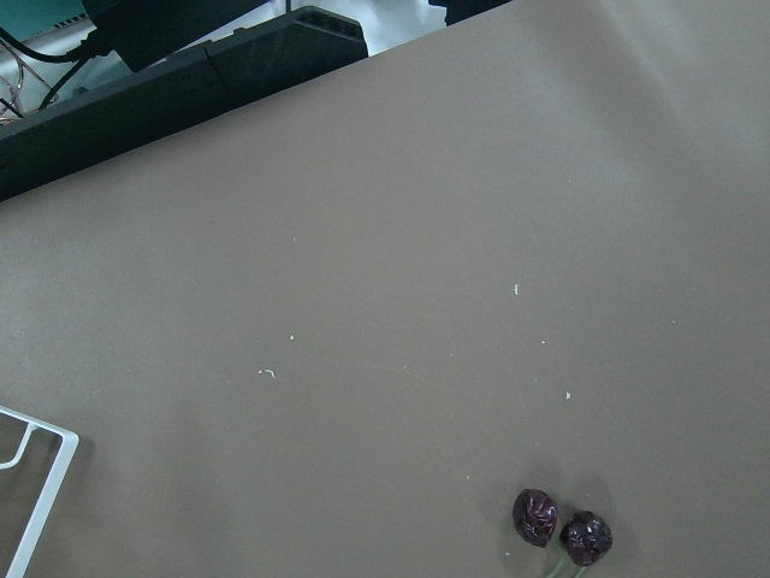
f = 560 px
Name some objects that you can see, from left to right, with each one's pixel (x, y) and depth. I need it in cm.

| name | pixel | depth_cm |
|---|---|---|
| white plastic frame | [66, 449] | 34.6 |
| dark red cherry | [534, 513] | 29.7 |
| dark red cherry | [586, 537] | 29.4 |

